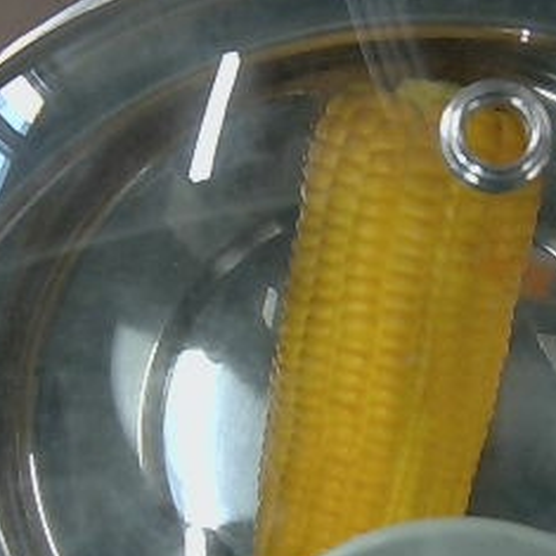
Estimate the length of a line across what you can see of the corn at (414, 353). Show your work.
True span ≈ 4.8 cm
Edge pixels: (281, 332), (501, 367)
Apparent span = √((501 - 281)² + (367 - 332)²) = 223 px
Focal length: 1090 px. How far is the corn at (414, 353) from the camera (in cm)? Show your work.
Depth = focal length × true span / apparent span = 1090 × 4.8 / 223 = 23.5 cm
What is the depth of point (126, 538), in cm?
26.7
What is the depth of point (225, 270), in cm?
26.6
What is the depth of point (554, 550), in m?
0.155
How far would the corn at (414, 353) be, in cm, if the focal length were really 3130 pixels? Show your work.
Depth = focal length × true span / apparent span = 3130 × 4.8 / 223 = 67.4 cm
